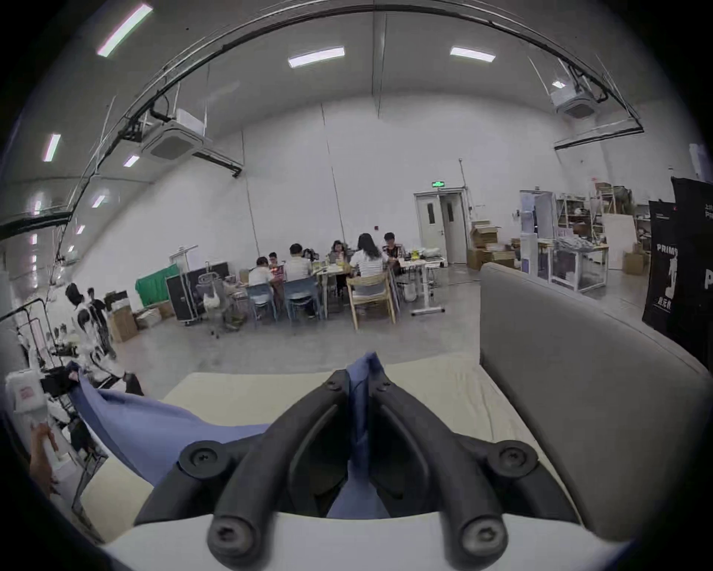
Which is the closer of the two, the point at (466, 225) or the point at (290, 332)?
the point at (290, 332)

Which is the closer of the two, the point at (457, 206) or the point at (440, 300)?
the point at (440, 300)

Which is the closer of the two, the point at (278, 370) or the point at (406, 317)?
the point at (278, 370)

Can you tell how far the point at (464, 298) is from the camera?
roughly 10.5 ft

